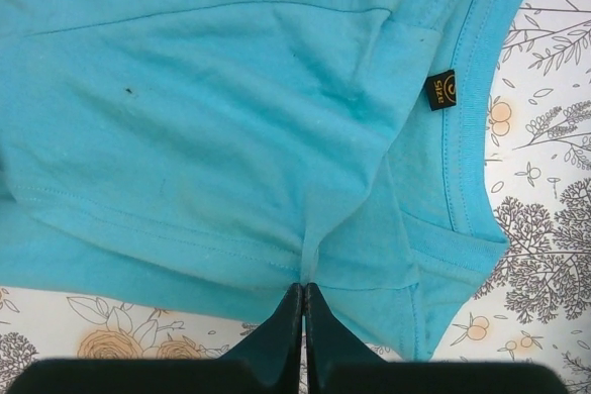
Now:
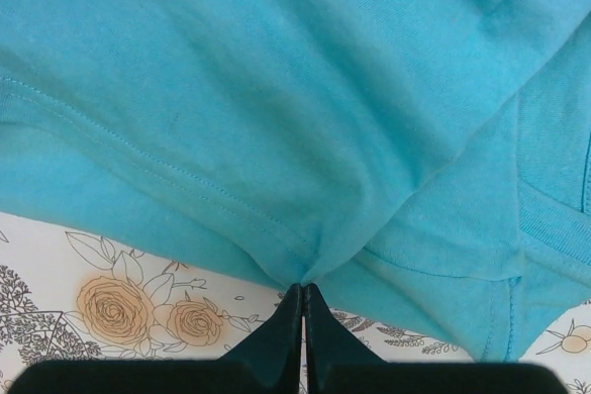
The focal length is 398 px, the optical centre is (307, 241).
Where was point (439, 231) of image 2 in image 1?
[353, 257]
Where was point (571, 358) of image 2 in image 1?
[477, 344]
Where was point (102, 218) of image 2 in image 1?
[97, 281]
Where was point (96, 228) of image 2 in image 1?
[93, 290]
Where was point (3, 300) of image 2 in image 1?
[14, 363]
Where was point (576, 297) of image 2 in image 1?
[463, 293]
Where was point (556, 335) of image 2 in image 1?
[461, 327]
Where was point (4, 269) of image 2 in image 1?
[15, 335]
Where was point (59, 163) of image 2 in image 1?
[61, 242]
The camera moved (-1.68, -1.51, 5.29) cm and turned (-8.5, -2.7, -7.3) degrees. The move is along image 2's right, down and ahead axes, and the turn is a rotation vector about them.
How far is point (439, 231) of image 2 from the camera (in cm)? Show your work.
Same point in image 1: (353, 257)
Lens distortion: small
With the camera's turn undone = (353, 257) rotated by (8.5, 2.7, 7.3) degrees = (374, 205)
Shift in x = 374 - 439 = -65 px
Pixels from centre = 374 - 307 = 67 px
Depth = (focal length * move right - pixels from centre * move ahead) / shift = (398 * (-1.68) - 67 * 5.29) / (-65) = (-668.64 - 354.43) / (-65) = -1023.07 / (-65) = 15.7 cm
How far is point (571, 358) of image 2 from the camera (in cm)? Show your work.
Same point in image 1: (477, 344)
Lens distortion: small
With the camera's turn undone = (477, 344) rotated by (8.5, 2.7, 7.3) degrees = (483, 306)
Shift in x = 483 - 571 = -88 px
Pixels from centre = 483 - 307 = 176 px
Depth = (focal length * move right - pixels from centre * move ahead) / shift = (398 * (-1.68) - 176 * 5.29) / (-88) = (-668.64 - 931.04) / (-88) = -1599.68 / (-88) = 18.2 cm
